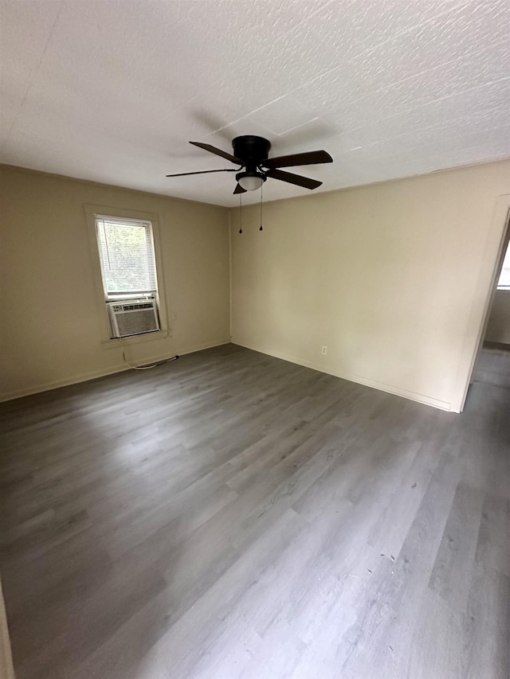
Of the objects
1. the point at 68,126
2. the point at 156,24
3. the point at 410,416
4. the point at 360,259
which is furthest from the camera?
the point at 360,259

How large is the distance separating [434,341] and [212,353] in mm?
3175

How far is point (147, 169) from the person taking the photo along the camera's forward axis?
8.84 ft

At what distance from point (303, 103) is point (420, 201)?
187cm

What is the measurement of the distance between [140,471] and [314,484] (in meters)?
1.29

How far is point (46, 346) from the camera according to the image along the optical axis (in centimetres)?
318

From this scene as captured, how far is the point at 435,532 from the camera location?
1.60 metres

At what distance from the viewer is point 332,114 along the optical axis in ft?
5.37

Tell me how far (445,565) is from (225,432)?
170 cm

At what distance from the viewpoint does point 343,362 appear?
3.67 metres

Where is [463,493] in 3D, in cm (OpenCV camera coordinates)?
(145, 107, 187)

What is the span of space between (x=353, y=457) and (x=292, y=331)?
2.28 meters

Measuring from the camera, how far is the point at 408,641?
1.13 meters

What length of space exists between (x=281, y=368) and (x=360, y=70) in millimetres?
3220

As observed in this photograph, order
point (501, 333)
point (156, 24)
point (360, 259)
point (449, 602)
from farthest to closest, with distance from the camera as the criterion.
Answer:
point (501, 333), point (360, 259), point (449, 602), point (156, 24)

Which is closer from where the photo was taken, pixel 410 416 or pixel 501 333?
pixel 410 416

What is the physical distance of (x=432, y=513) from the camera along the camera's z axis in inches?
68.2

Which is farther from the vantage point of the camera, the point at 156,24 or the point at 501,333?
the point at 501,333

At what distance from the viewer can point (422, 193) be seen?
8.96 feet

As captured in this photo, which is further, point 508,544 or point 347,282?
point 347,282

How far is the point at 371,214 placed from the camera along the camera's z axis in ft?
10.2

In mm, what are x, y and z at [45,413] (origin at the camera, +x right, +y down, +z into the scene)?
(-2138, 755, 2746)

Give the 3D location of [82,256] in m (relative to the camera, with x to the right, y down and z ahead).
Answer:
(-2.09, -1.00, 3.26)
